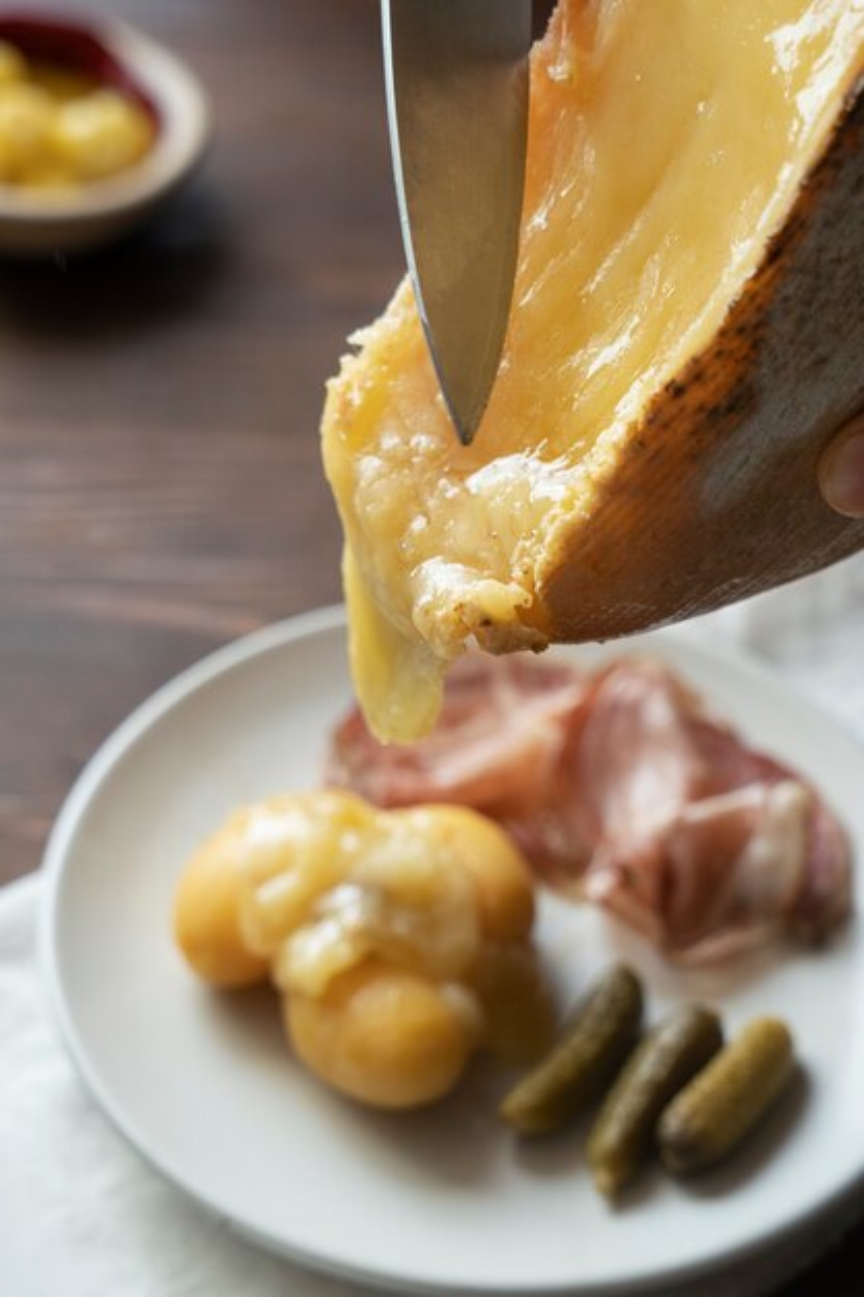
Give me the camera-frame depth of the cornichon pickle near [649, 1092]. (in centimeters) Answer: 69 cm
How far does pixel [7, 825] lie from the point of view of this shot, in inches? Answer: 30 in
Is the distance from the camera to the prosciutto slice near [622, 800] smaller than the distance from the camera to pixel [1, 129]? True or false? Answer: true
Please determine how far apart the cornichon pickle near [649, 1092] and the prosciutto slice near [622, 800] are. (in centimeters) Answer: 11 cm
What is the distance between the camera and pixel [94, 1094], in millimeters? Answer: 683 mm
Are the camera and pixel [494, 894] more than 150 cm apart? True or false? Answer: false
